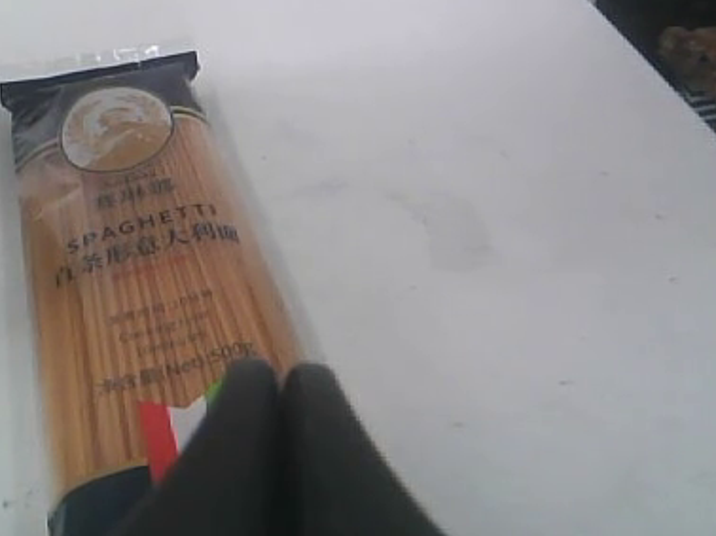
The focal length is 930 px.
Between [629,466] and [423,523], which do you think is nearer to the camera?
[423,523]

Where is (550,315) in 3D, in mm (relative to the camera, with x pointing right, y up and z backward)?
(73, -17, -366)

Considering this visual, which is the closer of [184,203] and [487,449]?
[487,449]

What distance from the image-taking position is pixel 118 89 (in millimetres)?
434

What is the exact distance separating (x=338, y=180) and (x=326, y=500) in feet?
1.139

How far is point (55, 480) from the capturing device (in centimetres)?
28.4

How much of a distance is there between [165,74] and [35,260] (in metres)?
0.134

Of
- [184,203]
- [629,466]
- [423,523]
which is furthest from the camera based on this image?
[184,203]

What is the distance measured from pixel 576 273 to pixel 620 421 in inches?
2.88

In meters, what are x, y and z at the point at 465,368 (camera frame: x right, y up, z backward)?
(0.038, -0.036, -0.345)

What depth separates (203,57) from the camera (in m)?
0.517

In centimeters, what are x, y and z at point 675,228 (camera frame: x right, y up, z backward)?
(13.2, 1.7, -40.5)

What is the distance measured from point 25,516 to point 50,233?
0.114 m

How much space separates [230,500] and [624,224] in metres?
0.347

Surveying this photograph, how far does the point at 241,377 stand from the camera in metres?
0.112

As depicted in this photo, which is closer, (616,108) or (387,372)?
(387,372)

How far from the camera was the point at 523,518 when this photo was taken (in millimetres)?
300

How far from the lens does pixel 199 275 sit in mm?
334

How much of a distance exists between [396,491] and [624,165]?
37.4 cm

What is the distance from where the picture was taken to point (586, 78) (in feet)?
1.637

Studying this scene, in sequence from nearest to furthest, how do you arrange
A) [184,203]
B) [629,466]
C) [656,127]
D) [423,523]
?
[423,523]
[629,466]
[184,203]
[656,127]

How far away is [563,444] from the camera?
32.1 centimetres

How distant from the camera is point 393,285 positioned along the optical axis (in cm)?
37.7
